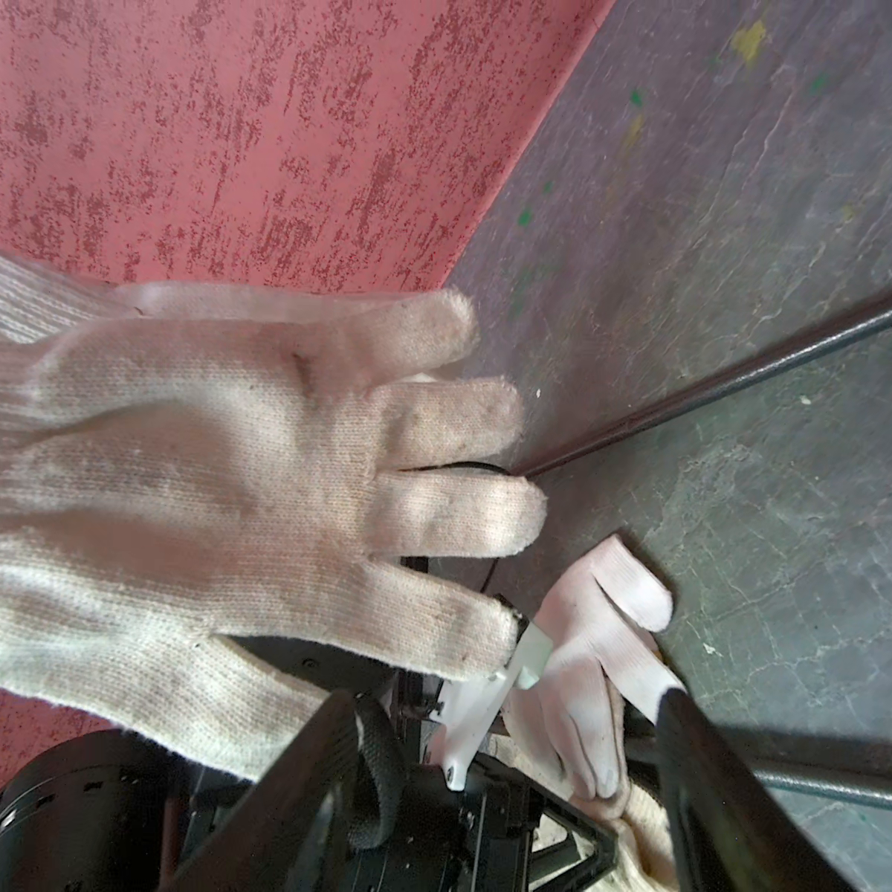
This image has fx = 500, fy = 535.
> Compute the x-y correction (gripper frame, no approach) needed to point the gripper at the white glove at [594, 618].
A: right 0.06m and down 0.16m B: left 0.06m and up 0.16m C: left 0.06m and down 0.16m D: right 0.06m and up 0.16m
A
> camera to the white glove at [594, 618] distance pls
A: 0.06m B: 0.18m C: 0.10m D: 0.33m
D
